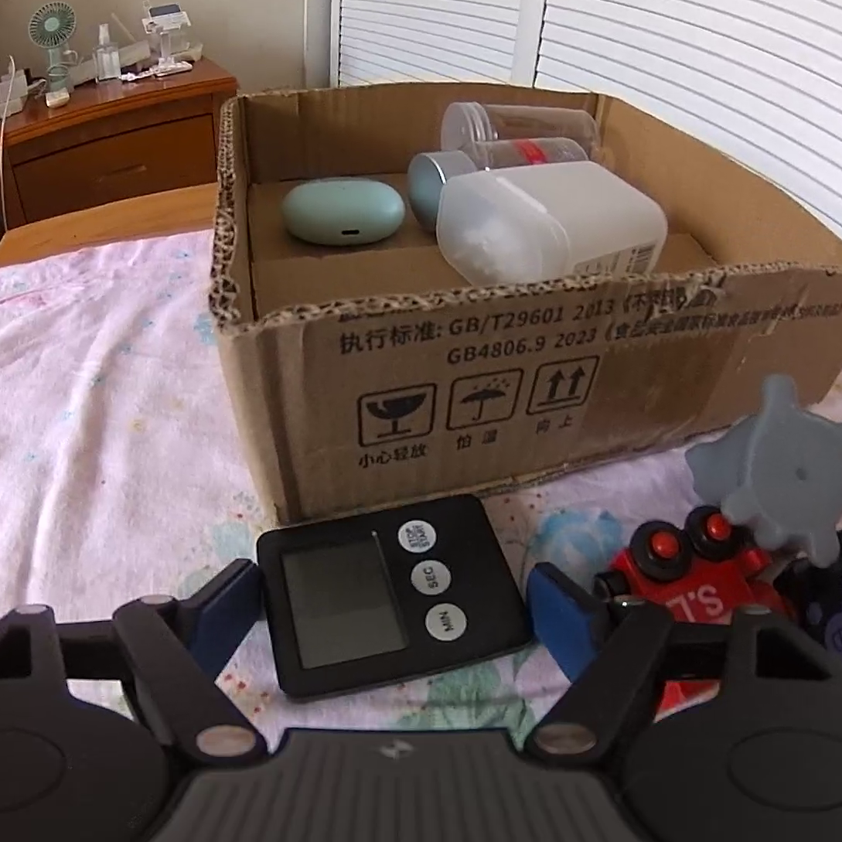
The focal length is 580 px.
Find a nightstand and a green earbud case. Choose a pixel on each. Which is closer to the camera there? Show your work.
Nightstand: at (108, 124), depth ≈ 78.9 cm
Green earbud case: at (343, 209), depth ≈ 25.1 cm
Compare the depths: 25.1 < 78.9
Closer to the camera: green earbud case
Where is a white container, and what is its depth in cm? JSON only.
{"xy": [548, 224], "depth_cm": 19.8}
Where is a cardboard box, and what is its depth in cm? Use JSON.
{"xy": [479, 379], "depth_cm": 14.6}
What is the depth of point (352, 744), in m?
0.059
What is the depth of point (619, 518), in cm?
18.1
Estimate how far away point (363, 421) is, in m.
0.145
